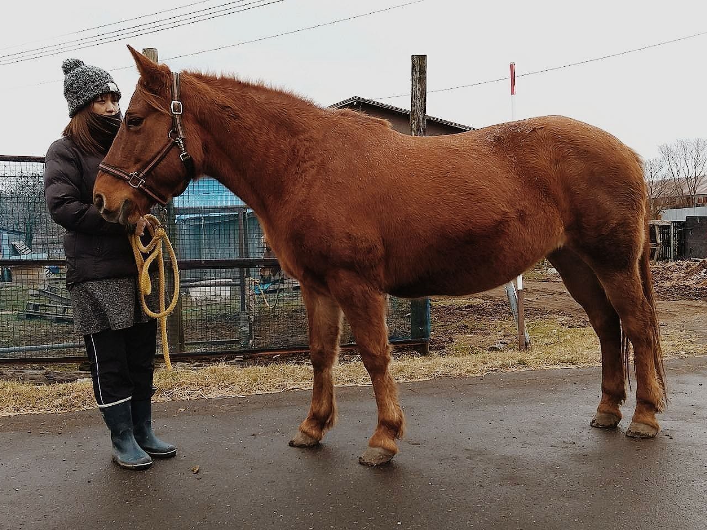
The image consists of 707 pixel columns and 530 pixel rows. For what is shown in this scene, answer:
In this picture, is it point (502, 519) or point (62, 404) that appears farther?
point (62, 404)

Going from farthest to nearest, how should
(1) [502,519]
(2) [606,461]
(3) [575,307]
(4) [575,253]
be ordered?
1. (3) [575,307]
2. (4) [575,253]
3. (2) [606,461]
4. (1) [502,519]

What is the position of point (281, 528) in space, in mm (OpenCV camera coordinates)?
(-321, 1170, 2504)

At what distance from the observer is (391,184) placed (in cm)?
331

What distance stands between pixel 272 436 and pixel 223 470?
589mm

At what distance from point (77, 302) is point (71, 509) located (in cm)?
111

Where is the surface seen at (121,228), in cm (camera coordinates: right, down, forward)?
(-133, -21, 321)

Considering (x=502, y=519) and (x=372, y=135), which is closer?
(x=502, y=519)

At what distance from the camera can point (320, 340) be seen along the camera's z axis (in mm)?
3680

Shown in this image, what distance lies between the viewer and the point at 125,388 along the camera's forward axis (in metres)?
3.26

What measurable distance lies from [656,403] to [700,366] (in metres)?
2.12

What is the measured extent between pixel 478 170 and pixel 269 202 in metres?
1.28

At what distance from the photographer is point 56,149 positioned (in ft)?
10.4

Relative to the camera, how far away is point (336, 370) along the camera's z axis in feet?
17.8

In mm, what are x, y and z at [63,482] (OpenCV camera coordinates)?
(-1563, 1173, 2993)

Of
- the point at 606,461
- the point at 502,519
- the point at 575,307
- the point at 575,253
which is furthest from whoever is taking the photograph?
the point at 575,307

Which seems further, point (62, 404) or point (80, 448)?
point (62, 404)

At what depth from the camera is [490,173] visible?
3478mm

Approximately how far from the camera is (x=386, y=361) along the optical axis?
3.33 m

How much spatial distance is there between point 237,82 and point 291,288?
3.01 metres

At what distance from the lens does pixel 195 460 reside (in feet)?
10.9

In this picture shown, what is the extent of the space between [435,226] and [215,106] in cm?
145

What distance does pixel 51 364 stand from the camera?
5.73m
